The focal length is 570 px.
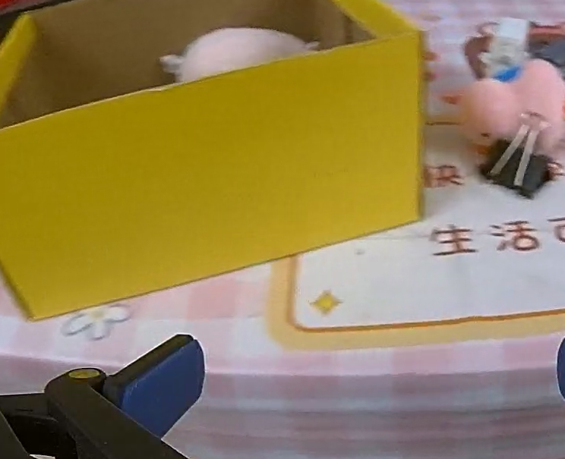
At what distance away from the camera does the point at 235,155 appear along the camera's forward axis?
27.0 cm

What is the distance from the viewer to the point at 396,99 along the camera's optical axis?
272 mm

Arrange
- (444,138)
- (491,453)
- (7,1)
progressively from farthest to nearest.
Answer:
1. (7,1)
2. (444,138)
3. (491,453)

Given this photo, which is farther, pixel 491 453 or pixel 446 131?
pixel 446 131

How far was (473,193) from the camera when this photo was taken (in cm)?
34.2

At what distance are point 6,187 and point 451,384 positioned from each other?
229 millimetres

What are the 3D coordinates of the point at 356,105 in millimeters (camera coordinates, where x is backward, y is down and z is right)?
(-268, -60, 35)

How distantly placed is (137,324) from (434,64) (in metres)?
0.352

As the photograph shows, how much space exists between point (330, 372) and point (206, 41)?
0.259 m

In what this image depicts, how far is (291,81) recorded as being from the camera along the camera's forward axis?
25.2cm

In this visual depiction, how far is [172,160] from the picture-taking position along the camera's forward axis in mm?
263

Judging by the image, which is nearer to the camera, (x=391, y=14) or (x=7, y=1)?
(x=391, y=14)

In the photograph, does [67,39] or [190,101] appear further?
[67,39]

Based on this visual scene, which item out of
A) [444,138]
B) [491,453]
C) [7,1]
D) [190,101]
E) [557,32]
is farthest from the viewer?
[7,1]

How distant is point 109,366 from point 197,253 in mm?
76

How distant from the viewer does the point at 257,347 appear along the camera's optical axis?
10.83 inches

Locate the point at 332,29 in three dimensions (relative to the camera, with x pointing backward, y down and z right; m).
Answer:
(-0.397, -0.146, 0.034)

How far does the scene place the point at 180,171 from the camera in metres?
0.268

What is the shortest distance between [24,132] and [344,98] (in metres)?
0.151

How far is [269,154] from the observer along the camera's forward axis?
274 millimetres

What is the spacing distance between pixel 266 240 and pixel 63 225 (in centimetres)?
10.9

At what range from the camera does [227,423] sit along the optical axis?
0.284 m

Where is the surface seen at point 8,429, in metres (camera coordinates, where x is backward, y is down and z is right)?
(-0.078, 0.031, -0.044)
